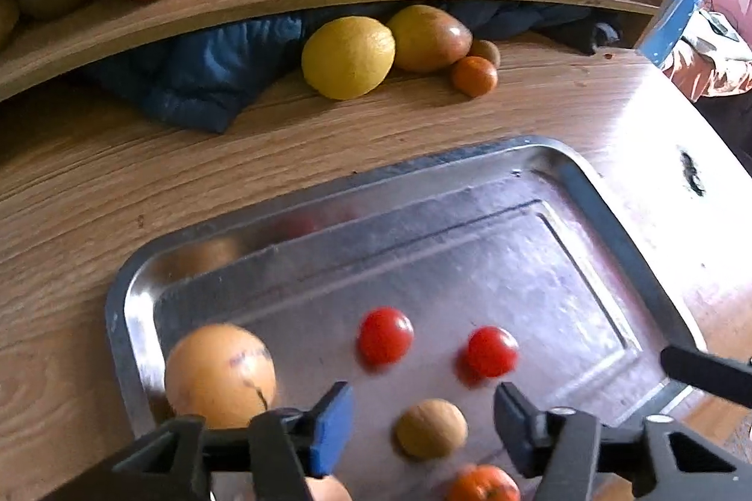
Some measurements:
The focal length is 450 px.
### So between the yellow lemon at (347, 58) and the small brown fruit at (431, 430), which one is the smaller item in reality?
small brown fruit

### Moving the small brown fruit at (431, 430) toward the yellow lemon: up or down, as seen in the picture?
up

